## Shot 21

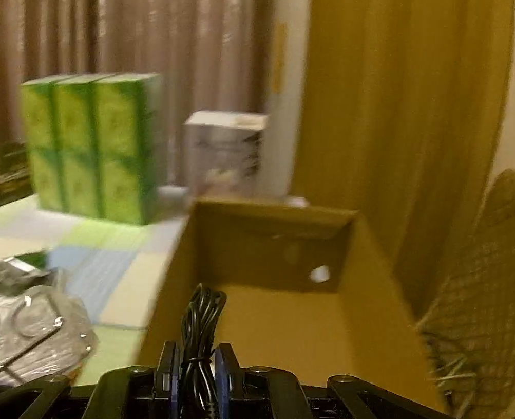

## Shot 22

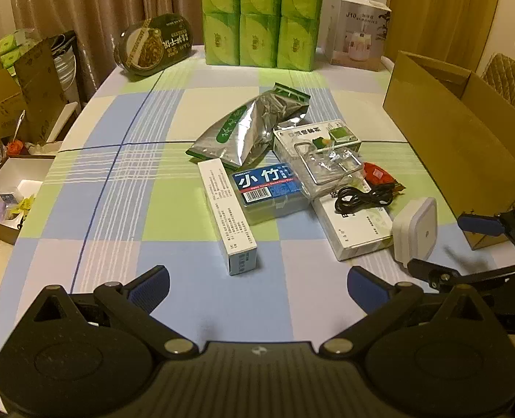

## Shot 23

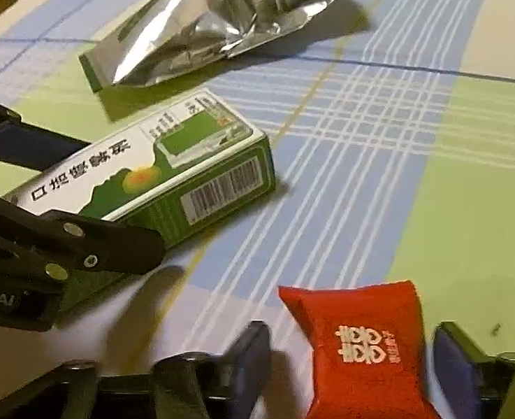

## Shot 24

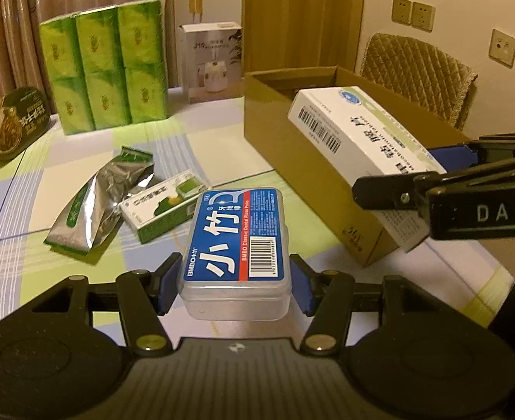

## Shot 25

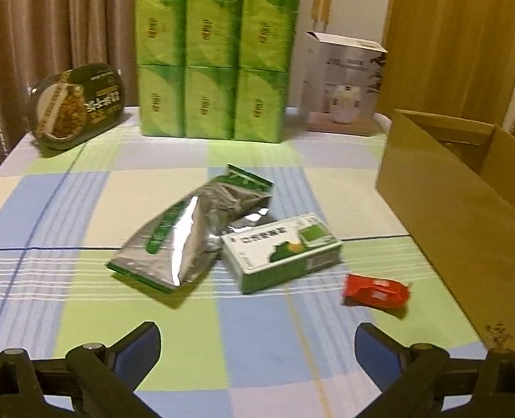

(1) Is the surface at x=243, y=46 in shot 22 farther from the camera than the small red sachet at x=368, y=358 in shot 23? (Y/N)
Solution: Y
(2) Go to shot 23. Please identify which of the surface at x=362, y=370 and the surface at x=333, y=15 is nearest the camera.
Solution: The surface at x=362, y=370
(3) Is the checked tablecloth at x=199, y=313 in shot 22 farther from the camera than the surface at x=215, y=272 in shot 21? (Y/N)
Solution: N
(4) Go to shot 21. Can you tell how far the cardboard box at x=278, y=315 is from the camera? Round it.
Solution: About 0.48 meters
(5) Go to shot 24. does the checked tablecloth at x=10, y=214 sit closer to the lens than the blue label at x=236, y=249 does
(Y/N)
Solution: N
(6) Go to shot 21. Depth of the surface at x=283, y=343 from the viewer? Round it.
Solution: About 0.44 meters
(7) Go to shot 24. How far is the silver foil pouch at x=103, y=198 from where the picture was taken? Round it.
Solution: About 0.33 meters
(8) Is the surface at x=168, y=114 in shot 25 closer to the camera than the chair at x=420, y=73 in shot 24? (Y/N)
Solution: Y
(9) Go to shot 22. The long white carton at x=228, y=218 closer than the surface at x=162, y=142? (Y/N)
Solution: Y
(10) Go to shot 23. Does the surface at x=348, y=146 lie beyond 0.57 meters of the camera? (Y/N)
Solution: N
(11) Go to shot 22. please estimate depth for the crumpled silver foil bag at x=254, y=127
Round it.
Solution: About 0.34 meters
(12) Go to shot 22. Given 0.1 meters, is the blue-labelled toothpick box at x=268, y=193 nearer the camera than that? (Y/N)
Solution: N
